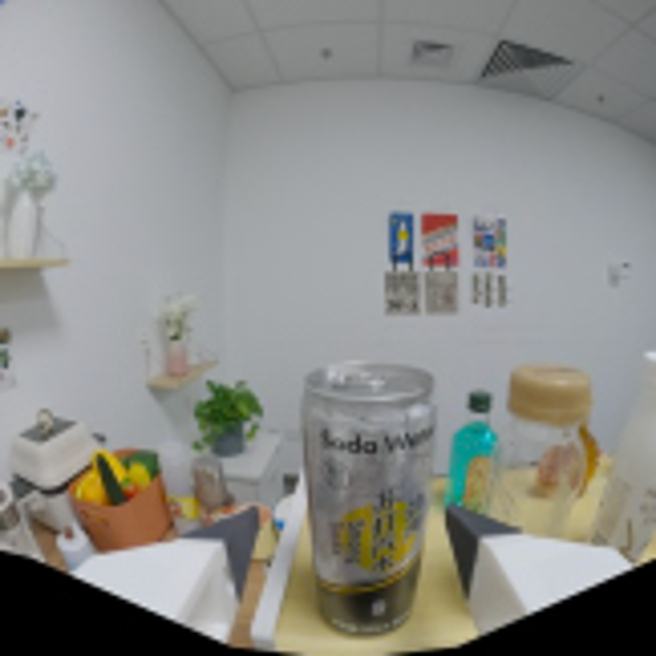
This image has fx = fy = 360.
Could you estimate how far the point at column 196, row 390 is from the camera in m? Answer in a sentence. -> The camera's distance to the point at column 196, row 390 comes out to 1.65 m.
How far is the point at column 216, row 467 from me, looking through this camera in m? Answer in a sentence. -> From the viewpoint of this photo, the point at column 216, row 467 is 0.59 m away.
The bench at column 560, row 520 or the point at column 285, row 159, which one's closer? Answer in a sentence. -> Looking at the point at column 285, row 159 and the bench at column 560, row 520, the camera sits closer to the bench at column 560, row 520.
